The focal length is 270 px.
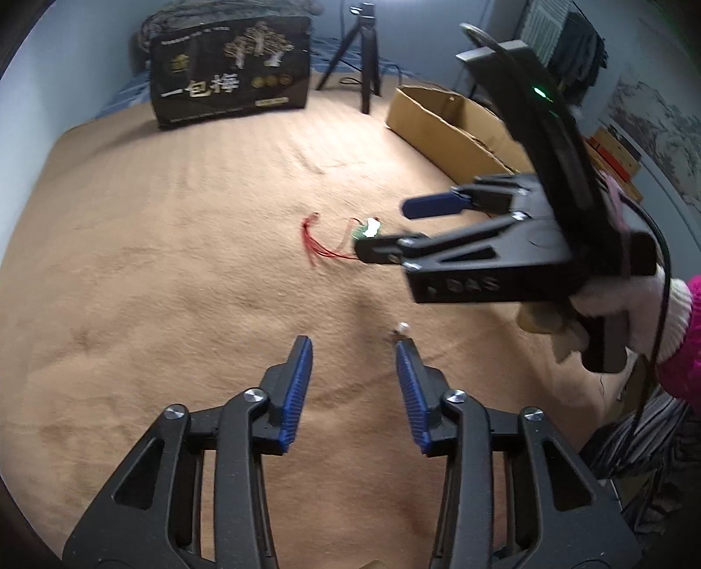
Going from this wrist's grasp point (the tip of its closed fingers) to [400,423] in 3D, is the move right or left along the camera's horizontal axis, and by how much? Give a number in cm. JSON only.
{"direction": "right", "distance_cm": 3.0}

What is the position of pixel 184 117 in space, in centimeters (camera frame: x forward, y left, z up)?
(28.5, 24.0, 22.7)

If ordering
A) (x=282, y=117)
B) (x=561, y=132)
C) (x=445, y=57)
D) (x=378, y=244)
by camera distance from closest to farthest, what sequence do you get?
(x=561, y=132), (x=378, y=244), (x=282, y=117), (x=445, y=57)

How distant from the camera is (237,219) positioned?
8.18 inches

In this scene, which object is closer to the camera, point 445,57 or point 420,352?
point 420,352

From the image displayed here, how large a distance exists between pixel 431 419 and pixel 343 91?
0.54 metres

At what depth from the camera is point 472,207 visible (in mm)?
183

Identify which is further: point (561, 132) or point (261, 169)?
point (261, 169)

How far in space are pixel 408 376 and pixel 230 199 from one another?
0.689ft

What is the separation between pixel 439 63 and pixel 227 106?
81.54 inches

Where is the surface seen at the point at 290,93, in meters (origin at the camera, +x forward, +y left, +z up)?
(0.327, 0.090, 0.271)

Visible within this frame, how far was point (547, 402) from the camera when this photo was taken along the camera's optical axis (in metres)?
0.16

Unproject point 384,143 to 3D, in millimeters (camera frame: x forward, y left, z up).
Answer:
(319, -44, 171)

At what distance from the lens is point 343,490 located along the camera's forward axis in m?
0.12

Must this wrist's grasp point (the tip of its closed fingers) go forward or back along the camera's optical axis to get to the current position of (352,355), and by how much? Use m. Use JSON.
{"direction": "forward", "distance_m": 0.034}

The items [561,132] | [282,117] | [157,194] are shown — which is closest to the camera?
[561,132]

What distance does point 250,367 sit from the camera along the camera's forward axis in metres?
0.15

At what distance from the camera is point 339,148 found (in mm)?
295

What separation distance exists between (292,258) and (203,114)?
293mm

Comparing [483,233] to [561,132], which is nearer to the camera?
[561,132]

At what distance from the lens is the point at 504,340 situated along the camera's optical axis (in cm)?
18.7

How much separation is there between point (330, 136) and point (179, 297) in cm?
25.8

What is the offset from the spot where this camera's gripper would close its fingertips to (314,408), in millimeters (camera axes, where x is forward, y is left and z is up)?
(12, 21, -42)

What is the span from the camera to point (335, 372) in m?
0.16

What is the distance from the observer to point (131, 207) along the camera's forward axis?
195 millimetres

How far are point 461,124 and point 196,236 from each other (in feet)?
1.48

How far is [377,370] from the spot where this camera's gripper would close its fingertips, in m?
0.04
